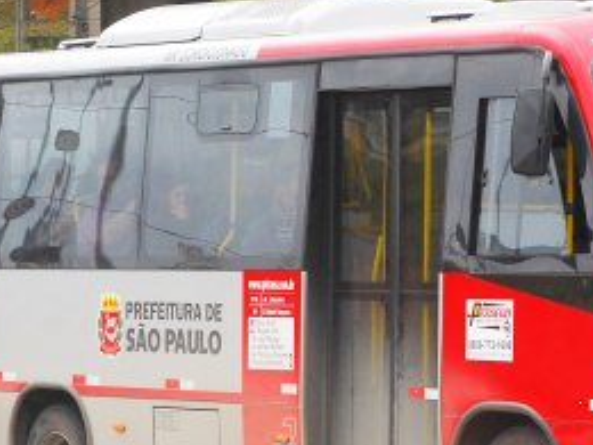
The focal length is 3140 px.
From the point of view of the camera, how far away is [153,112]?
18483 millimetres

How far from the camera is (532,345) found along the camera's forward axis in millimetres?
15609

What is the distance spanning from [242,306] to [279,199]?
65cm

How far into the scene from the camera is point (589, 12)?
16.1 metres

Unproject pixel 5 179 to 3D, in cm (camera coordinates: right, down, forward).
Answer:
(-182, -27, 1973)

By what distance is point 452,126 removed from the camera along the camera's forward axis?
642 inches

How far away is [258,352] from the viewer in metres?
17.4

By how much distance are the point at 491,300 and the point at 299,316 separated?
1.52 meters

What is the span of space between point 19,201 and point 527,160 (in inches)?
202

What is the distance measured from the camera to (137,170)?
18550mm

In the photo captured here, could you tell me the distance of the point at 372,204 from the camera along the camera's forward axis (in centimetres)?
1684

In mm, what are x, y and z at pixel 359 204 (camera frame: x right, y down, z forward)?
(338, -98, 16925)

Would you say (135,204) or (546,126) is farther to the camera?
(135,204)

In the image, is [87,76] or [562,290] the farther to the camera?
[87,76]

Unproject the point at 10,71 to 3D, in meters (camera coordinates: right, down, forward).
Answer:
(-1.79, -0.94, 19.76)

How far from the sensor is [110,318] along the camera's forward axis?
61.2 feet

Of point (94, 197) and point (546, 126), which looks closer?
point (546, 126)

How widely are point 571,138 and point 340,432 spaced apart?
238 centimetres

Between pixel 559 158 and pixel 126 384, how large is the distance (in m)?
3.89

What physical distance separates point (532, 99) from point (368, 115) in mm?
1596

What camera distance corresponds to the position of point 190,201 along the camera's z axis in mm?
18080
